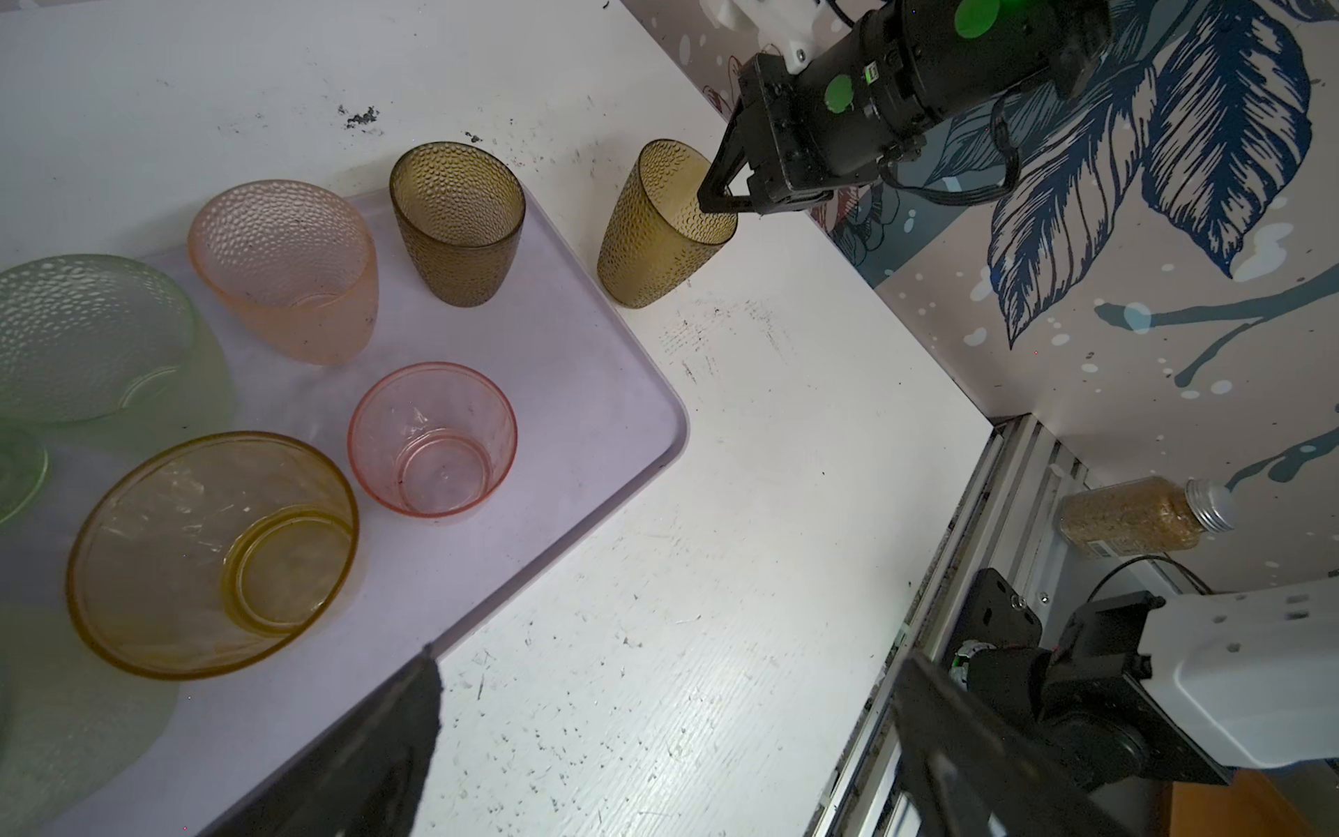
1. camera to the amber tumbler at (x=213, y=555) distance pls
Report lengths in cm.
22.8 centimetres
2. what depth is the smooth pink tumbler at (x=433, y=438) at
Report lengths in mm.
296 millimetres
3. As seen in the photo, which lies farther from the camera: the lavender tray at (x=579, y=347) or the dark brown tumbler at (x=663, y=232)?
The lavender tray
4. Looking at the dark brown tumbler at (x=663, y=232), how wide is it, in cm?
7.5 centimetres
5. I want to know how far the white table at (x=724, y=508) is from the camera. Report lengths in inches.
14.2 inches
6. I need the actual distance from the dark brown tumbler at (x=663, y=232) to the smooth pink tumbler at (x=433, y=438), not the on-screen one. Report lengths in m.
0.188 metres
